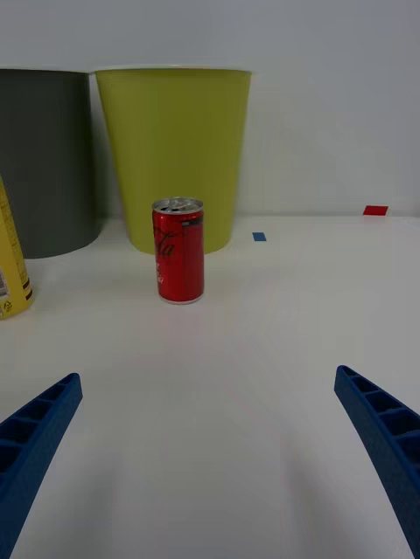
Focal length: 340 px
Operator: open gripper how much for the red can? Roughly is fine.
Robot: Approx. 5 cm
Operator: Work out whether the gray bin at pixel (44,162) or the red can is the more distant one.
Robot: The gray bin
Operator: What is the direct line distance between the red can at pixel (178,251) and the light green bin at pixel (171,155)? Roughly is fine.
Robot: Approx. 13 cm
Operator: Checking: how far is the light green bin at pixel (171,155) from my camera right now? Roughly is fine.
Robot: Approx. 40 cm
